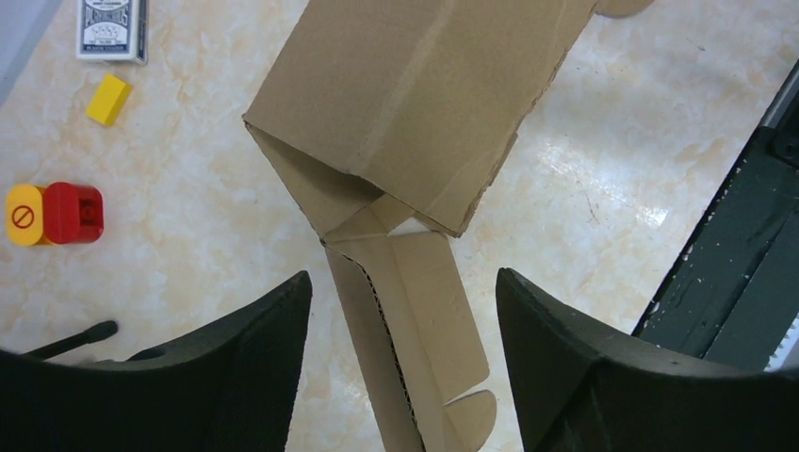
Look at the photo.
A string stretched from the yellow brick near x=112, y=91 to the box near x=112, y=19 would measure 2.9 inches.
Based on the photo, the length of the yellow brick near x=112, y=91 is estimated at 2.0 inches.
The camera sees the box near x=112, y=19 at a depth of 16.5 inches.
